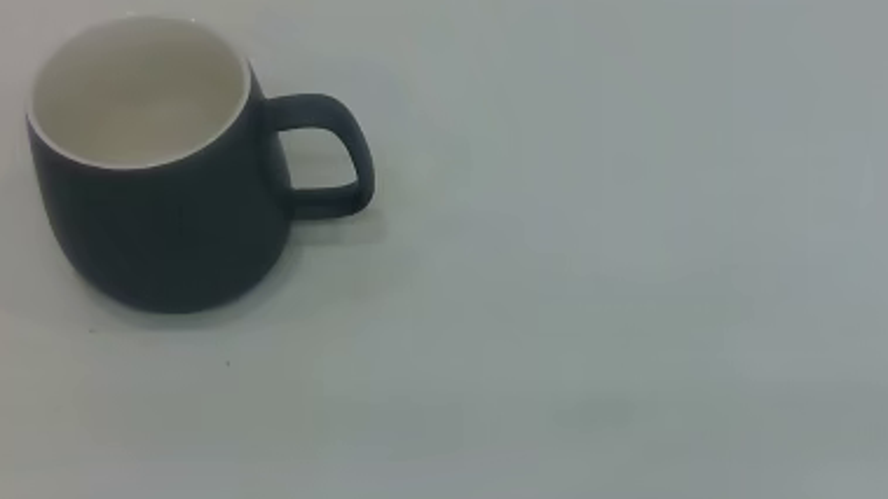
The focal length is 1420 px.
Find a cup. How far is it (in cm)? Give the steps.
Location: (172, 200)
Edge pixels: (96, 26), (268, 269)
Apparent size = √((268 − 96)² + (269 − 26)²) = 298 px
Physical size ≈ 11.4 cm
Depth = focal length × physical size / apparent size = 1420 × 11.4 / 298 = 54.3 cm
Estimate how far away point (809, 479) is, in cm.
54.3
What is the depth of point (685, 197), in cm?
61.7
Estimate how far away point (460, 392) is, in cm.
56.2
